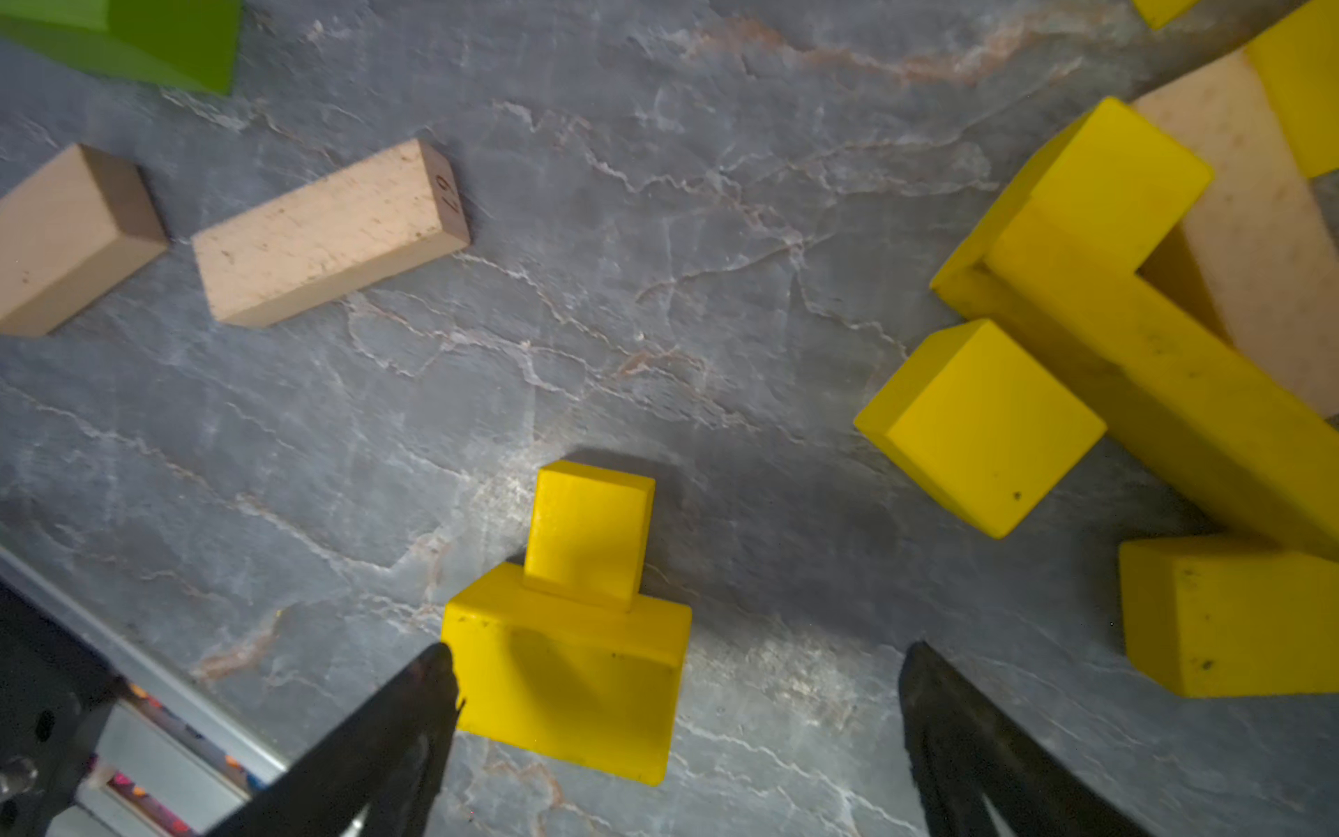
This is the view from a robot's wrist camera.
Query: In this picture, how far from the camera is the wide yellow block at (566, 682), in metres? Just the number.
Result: 0.109
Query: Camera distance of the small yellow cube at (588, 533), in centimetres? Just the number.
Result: 12.0
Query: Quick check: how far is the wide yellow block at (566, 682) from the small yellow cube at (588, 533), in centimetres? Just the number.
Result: 3.2
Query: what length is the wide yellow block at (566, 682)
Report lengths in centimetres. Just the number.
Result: 5.6
